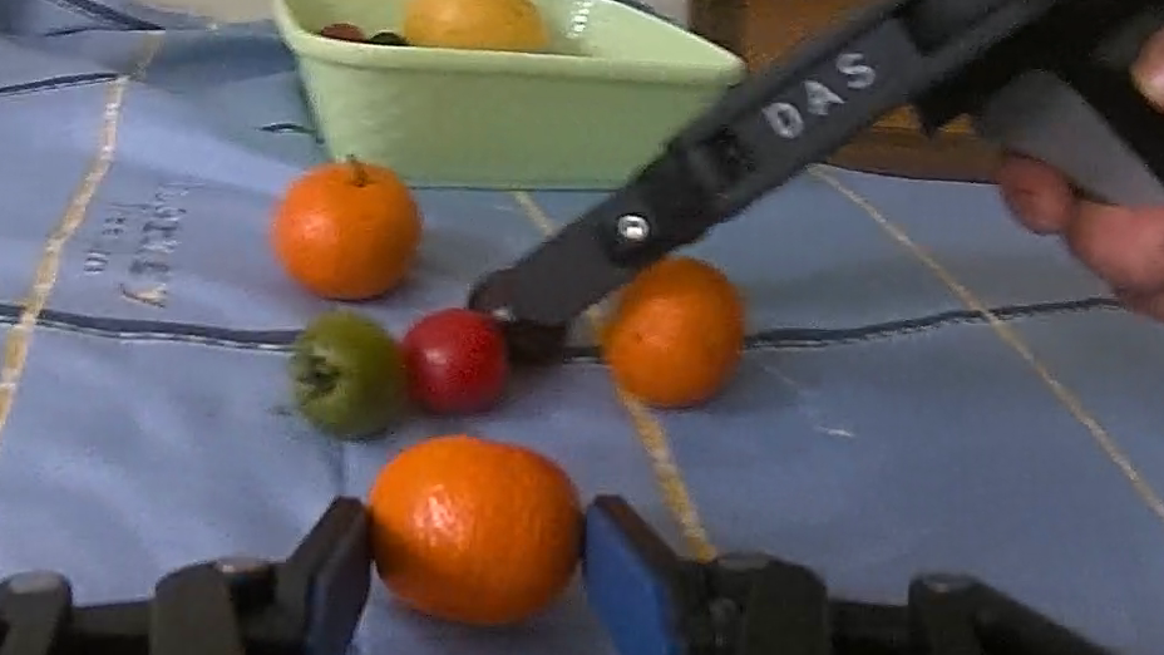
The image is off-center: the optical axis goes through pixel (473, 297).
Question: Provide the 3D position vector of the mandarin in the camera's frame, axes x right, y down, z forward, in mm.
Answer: -3, 34, 139

